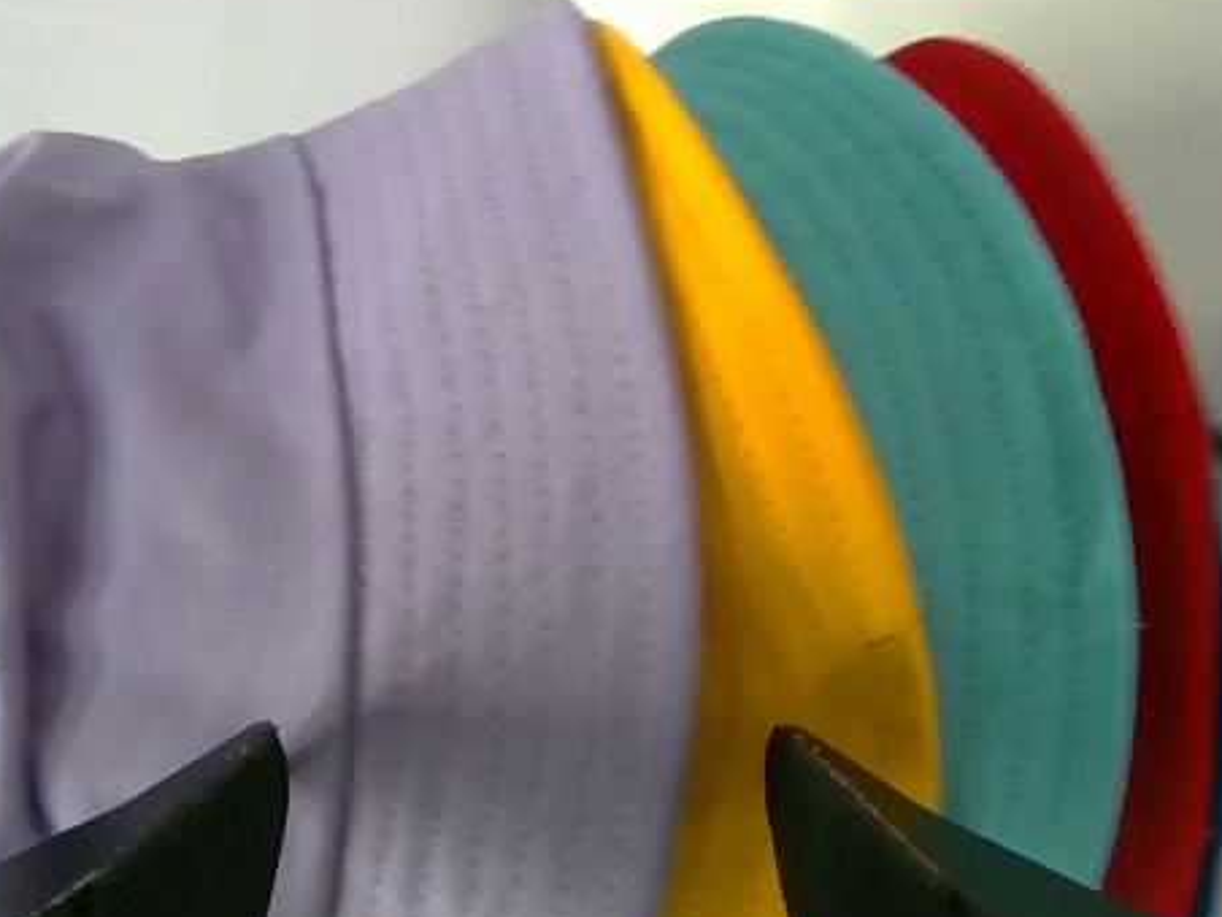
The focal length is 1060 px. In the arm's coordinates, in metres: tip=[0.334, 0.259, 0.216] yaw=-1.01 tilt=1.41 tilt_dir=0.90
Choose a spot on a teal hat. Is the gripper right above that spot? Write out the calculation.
Teal hat: pixel (915, 255)
Going straight down, the gripper lands at: (525, 723)
Error right in the picture ≈ 0.042 m
Error up in the picture ≈ 0.062 m
Picture right, in the arm's axes = (cos(yaw), sin(yaw)) = (cos(-1.01), sin(-1.01)) = (0.532, -0.847)
Picture up, in the arm's axes = (-sin(yaw), cos(yaw)) = (0.847, 0.532)
Move = error right × picture right + error up × picture up = 0.042 × (0.532, -0.847) + 0.062 × (0.847, 0.532) = (0.075, -0.003) m
New position = tip + move = (0.334, 0.259) + (0.075, -0.003) = (0.409, 0.256) m
Length of the move = √(0.075² + (-0.003)²) = 0.075 m
Lined up (within 0.02 m)? 0.075 ≥ 0.02, so no
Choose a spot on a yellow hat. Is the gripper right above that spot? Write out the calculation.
Yellow hat: pixel (812, 637)
Going straight down, the gripper lands at: (525, 723)
Error right in the picture ≈ 0.033 m
Error up in the picture ≈ 0.007 m
Picture right, in the arm's axes = (cos(yaw), sin(yaw)) = (cos(-1.01), sin(-1.01)) = (0.532, -0.847)
Picture up, in the arm's axes = (-sin(yaw), cos(yaw)) = (0.847, 0.532)
Move = error right × picture right + error up × picture up = 0.033 × (0.532, -0.847) + 0.007 × (0.847, 0.532) = (0.023, -0.024) m
New position = tip + move = (0.334, 0.259) + (0.023, -0.024) = (0.357, 0.235) m
Length of the move = √(0.023² + (-0.024)²) = 0.033 m
Lined up (within 0.02 m)? 0.033 ≥ 0.02, so no
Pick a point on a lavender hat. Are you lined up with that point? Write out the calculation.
Lavender hat: pixel (144, 458)
Going straight down, the gripper lands at: (525, 723)
Error right in the picture ≈ -0.014 m
Error up in the picture ≈ 0.036 m
Picture right, in the arm's axes = (cos(yaw), sin(yaw)) = (cos(-1.01), sin(-1.01)) = (0.532, -0.847)
Picture up, in the arm's axes = (-sin(yaw), cos(yaw)) = (0.847, 0.532)
Move = error right × picture right + error up × picture up = -0.014 × (0.532, -0.847) + 0.036 × (0.847, 0.532) = (0.023, 0.031) m
New position = tip + move = (0.334, 0.259) + (0.023, 0.031) = (0.357, 0.290) m
Length of the move = √(0.023² + 0.031²) = 0.039 m
Lined up (within 0.02 m)? 0.039 ≥ 0.02, so no
